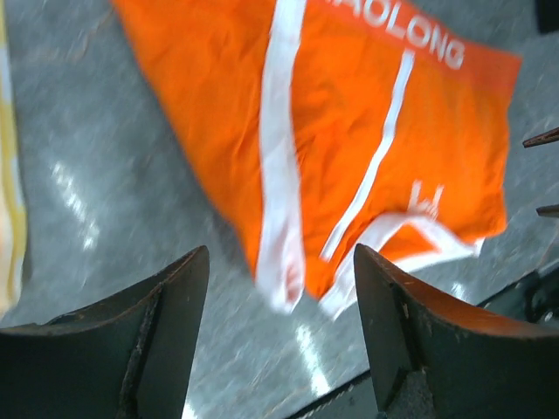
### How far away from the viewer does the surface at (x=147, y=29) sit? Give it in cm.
That's 18.2 cm.

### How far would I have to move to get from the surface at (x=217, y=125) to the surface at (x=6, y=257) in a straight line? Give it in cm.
About 13.0 cm, straight-line.

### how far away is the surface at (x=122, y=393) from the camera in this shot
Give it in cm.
The surface at (x=122, y=393) sits about 7.1 cm away.

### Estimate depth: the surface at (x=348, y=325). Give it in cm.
Roughly 28.2 cm.

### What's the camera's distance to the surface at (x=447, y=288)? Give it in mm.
The depth is 319 mm.

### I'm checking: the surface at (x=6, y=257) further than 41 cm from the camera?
no

